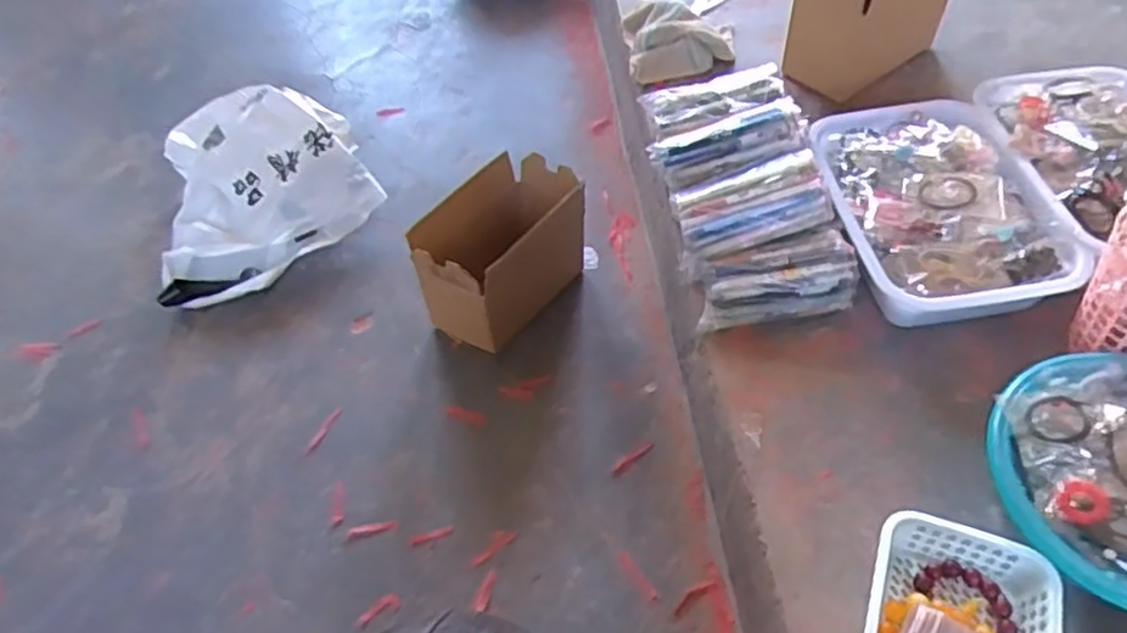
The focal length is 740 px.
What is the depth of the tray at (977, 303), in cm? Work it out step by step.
Edge pixels: (907, 103), (999, 313)
Actual size ≈ 24.8 cm
Apparent size = √((999 − 907)² + (313 − 103)²) = 229 px
Depth = focal length × actual size / apparent size = 740 × 24.8 / 229 = 80.1 cm
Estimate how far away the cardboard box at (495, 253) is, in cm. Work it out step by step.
Edge pixels: (429, 316), (579, 178)
Actual size ≈ 26.4 cm
Apparent size = √((579 − 429)² + (316 − 178)²) = 204 px
Depth = focal length × actual size / apparent size = 740 × 26.4 / 204 = 95.8 cm
